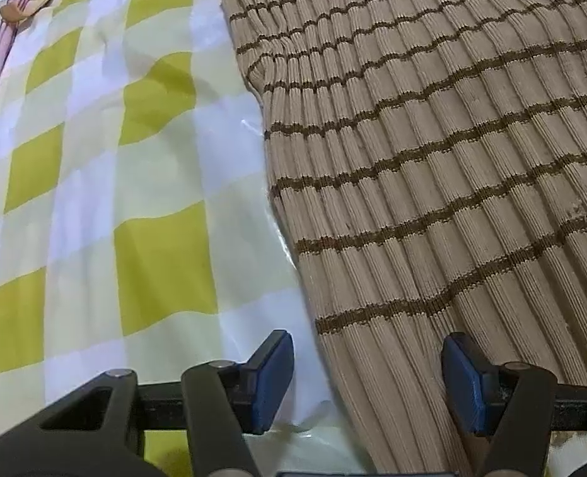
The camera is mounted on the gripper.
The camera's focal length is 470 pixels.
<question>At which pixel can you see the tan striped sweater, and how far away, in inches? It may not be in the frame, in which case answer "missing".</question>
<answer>521,123, 6.6 in</answer>
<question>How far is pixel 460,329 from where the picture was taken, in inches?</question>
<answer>The distance between the lens and pixel 460,329 is 6.0 in.</answer>
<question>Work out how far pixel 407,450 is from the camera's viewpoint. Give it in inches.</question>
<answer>The estimated depth of pixel 407,450 from the camera is 5.5 in.</answer>
